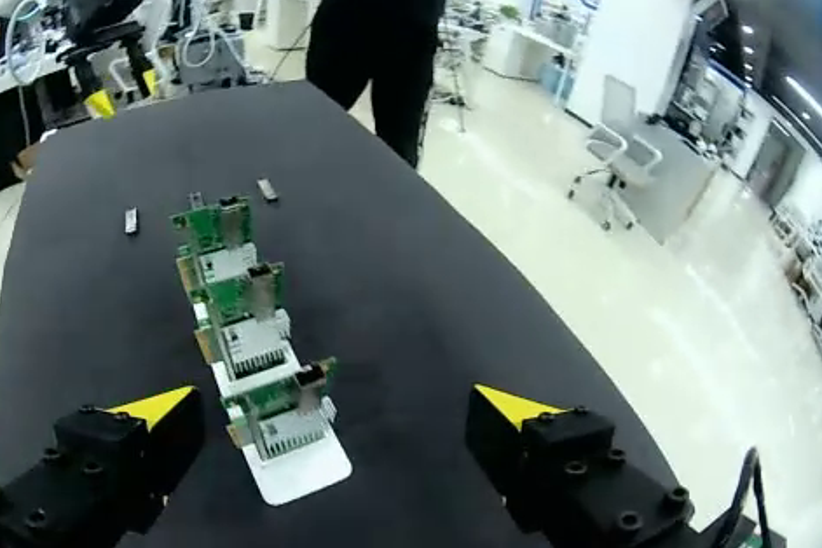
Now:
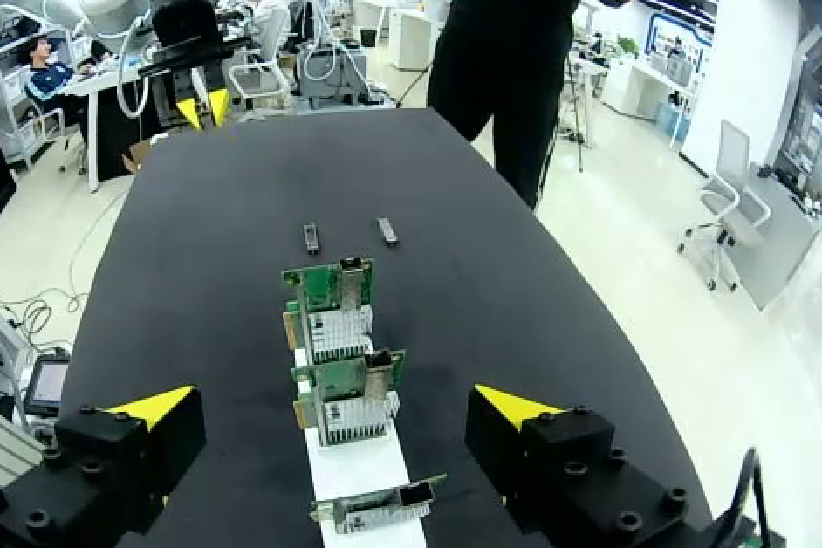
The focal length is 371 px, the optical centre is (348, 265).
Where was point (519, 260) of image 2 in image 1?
[394, 204]
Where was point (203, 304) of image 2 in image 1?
[107, 280]
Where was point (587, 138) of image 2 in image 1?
[468, 101]
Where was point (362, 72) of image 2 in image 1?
[239, 55]
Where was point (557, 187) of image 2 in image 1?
[440, 148]
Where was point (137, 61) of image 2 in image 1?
[23, 63]
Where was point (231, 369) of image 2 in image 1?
[141, 332]
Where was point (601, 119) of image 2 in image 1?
[482, 82]
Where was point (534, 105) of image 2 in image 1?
[412, 73]
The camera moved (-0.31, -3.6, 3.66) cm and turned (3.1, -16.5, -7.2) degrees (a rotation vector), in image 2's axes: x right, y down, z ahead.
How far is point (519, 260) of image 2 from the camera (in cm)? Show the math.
In image 1: (394, 204)
Lens distortion: too large to triangulate
Depth by eye ≈ 45.5 cm
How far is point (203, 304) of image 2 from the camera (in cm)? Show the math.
In image 1: (107, 280)
Lens distortion: too large to triangulate
Depth by eye ≈ 41.7 cm
